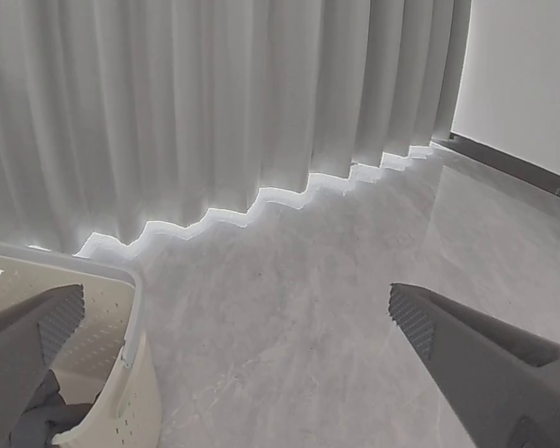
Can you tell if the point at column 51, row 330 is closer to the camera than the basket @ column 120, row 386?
Yes.
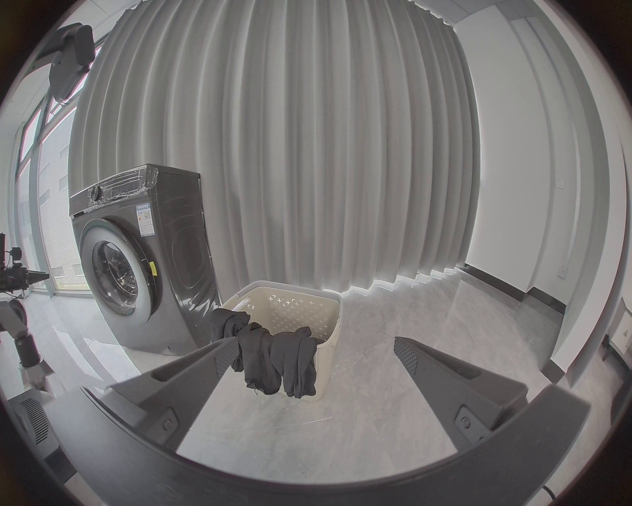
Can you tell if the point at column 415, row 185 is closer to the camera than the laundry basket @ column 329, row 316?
No.
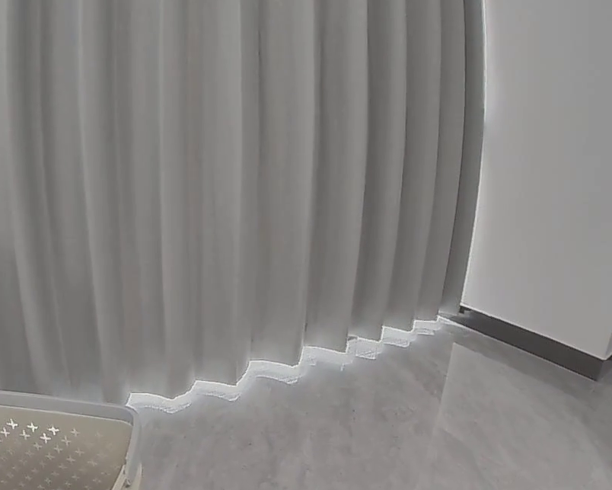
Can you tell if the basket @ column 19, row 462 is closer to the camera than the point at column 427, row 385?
Yes.
